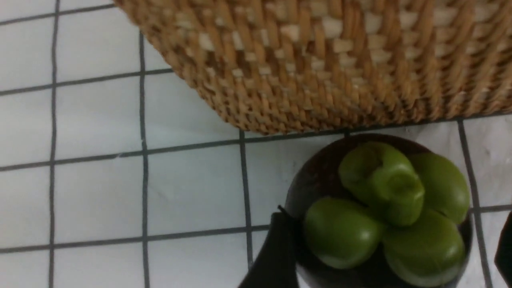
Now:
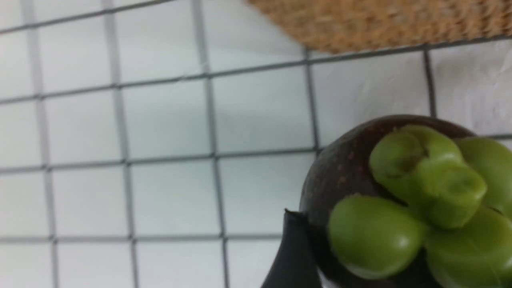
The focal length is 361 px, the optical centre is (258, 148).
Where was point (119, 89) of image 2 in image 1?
[55, 165]
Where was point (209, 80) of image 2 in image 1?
[145, 156]
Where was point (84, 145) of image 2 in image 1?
[14, 221]
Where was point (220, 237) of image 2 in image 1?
out of view
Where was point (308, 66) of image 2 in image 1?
[241, 145]
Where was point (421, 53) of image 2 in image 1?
[343, 134]
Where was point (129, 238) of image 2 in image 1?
out of view
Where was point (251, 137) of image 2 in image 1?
[186, 215]
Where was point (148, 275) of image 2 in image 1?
out of view
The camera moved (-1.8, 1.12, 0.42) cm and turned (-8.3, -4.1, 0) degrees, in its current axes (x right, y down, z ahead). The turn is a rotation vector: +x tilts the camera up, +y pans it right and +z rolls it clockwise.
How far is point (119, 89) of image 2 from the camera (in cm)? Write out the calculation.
Match in image 1: (55, 165)
Lens distortion: small
With the camera's turn undone = (55, 165) rotated by (8.3, 4.1, 0) degrees = (87, 113)
Parallax in x = 87 - 119 = -32 px
Pixels from centre = 87 - 258 = -171 px
Depth = (focal length * move right - pixels from centre * move ahead) / parallax = (361 * (-1.8) - (-171) * 0.42) / (-32) = (-649.8 - (-71.82)) / (-32) = -577.98 / (-32) = 18.1 cm
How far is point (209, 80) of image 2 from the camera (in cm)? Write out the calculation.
Match in image 1: (145, 156)
Lens distortion: small
With the camera's turn undone = (145, 156) rotated by (8.3, 4.1, 0) degrees = (172, 104)
Parallax in x = 172 - 209 = -37 px
Pixels from centre = 172 - 258 = -86 px
Depth = (focal length * move right - pixels from centre * move ahead) / parallax = (361 * (-1.8) - (-86) * 0.42) / (-37) = (-649.8 - (-36.12)) / (-37) = -613.68 / (-37) = 16.6 cm
